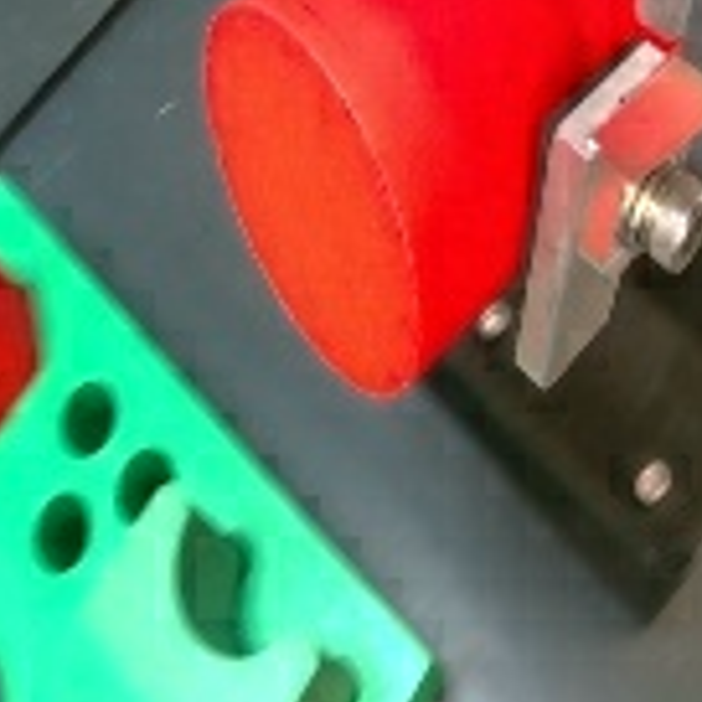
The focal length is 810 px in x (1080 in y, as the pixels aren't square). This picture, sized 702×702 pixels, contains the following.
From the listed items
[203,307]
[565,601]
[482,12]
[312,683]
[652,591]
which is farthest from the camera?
[203,307]

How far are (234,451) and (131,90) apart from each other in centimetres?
18.2

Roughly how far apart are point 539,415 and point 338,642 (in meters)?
0.105

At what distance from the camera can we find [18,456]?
0.296 m

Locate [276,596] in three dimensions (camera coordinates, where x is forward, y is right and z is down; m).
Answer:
(0.262, -0.024, 0.060)

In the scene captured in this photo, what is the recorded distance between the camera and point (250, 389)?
341 mm

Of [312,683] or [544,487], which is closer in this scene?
[312,683]

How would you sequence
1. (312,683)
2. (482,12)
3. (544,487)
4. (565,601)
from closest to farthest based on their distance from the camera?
(482,12)
(312,683)
(544,487)
(565,601)

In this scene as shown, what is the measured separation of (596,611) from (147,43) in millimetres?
289

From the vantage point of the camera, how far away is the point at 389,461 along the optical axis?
1.050 ft

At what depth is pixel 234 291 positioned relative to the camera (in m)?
0.356

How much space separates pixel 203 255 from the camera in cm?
36.4

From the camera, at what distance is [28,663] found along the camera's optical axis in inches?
10.72

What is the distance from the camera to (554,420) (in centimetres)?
30.4

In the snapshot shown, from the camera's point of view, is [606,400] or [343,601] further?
[606,400]

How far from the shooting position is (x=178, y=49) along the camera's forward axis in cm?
40.1

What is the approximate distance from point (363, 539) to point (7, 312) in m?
0.144

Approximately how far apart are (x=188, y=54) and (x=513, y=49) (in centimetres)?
30.9

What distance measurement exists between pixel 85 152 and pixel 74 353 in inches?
4.63

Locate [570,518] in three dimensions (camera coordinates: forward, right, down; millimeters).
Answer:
(269, 74, 43)

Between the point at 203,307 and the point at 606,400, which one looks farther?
the point at 203,307

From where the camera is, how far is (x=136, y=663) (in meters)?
0.213

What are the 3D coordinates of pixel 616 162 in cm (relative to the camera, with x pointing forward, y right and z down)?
(10.4, 3.5, -1.8)
